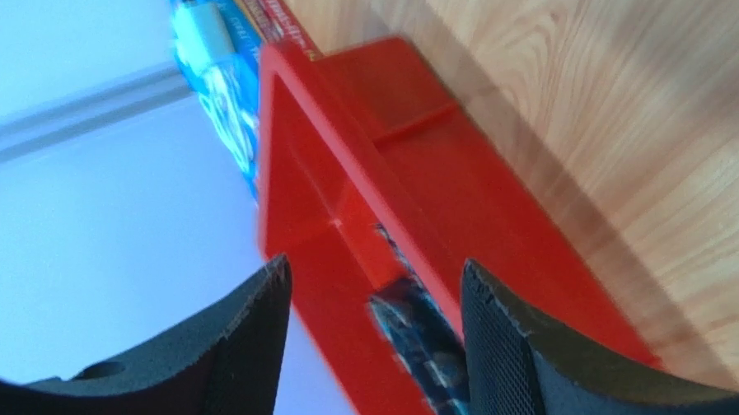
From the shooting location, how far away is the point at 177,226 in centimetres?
58.7

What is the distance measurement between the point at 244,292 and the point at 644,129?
158mm

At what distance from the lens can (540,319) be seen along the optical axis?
0.322 feet

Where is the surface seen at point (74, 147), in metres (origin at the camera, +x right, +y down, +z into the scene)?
(-0.327, -0.066, 0.593)

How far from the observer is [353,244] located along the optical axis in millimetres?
499

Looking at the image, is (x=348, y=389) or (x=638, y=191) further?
(x=348, y=389)

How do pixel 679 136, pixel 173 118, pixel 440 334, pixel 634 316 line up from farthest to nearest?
pixel 173 118
pixel 440 334
pixel 634 316
pixel 679 136

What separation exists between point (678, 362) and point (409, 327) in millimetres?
191

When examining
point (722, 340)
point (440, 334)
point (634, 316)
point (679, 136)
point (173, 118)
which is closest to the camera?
point (679, 136)

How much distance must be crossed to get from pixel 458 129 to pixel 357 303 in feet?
0.849

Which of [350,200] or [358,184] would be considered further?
[350,200]

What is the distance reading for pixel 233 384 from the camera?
0.284ft

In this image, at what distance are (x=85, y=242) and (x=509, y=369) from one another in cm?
57.5

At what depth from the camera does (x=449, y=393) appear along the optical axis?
36.6cm

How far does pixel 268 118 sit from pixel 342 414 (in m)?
0.324

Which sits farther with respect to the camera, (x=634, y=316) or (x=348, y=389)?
(x=348, y=389)

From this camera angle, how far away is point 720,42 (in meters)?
0.158

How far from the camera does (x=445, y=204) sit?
0.243 m

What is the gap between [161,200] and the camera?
592 millimetres

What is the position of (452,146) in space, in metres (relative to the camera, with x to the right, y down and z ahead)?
(0.041, -0.030, 0.263)

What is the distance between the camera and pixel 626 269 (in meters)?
0.231

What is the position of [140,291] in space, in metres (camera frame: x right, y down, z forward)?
(-0.239, 0.087, 0.561)

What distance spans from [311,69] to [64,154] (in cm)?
46.1
